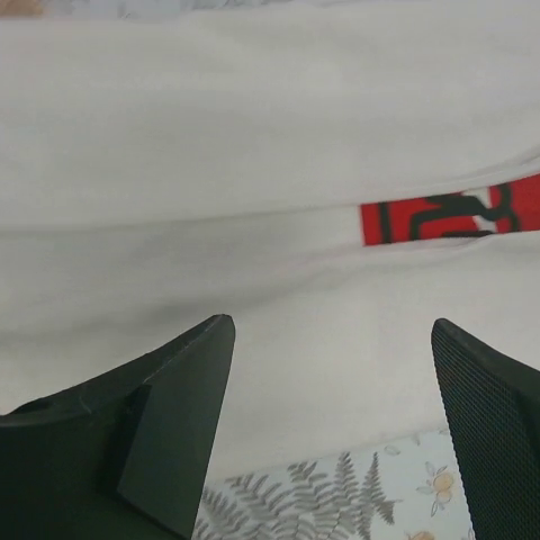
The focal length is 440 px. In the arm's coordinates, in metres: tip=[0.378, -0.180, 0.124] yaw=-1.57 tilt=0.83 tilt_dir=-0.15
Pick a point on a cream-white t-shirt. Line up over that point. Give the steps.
Cream-white t-shirt: pixel (320, 135)
Going straight down, the gripper lands at: (302, 294)
Error right in the image ≈ 0.010 m
Error up in the image ≈ 0.090 m
Image right, in the arm's axes = (cos(yaw), sin(yaw)) = (cos(-1.57), sin(-1.57)) = (0.001, -1.000)
Image up, in the arm's axes = (-sin(yaw), cos(yaw)) = (1.000, 0.001)
Move = error right × image right + error up × image up = 0.010 × (0.001, -1.000) + 0.090 × (1.000, 0.001) = (0.090, -0.010) m
Goal = tip + move = (0.378, -0.180) + (0.090, -0.010) = (0.468, -0.190) m
Length of the move = √(0.090² + (-0.010)²) = 0.091 m
Lined up already (within 0.02 m)? 0.091 ≥ 0.02, so no
